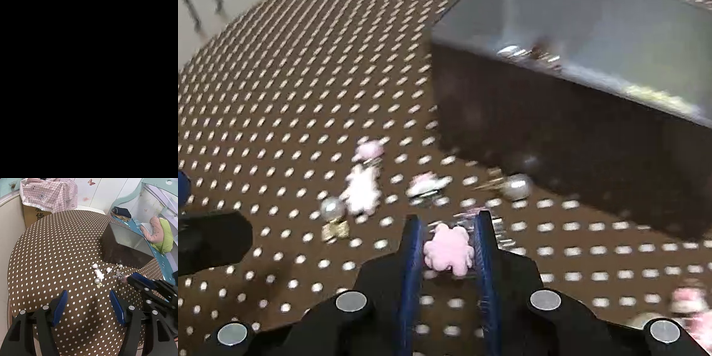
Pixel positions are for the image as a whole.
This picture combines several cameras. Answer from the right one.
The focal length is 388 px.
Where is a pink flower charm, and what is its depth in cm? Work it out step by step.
Location: (448, 249)
Endpoints: (443, 271), (455, 226)
Size in the image = √((455 − 443)² + (271 − 226)²) = 47 px
Real size ≈ 1.7 cm
Distance = focal length × real size ÷ size in the image = 388 × 1.7 ÷ 47 = 14.0 cm
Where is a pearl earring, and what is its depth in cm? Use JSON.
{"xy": [331, 209], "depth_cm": 17.0}
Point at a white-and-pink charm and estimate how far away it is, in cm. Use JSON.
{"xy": [361, 186], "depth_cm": 17.9}
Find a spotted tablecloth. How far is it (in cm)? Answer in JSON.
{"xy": [302, 70], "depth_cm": 25.3}
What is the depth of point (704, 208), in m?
0.13
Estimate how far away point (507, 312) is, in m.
0.08
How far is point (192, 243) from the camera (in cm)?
9.1
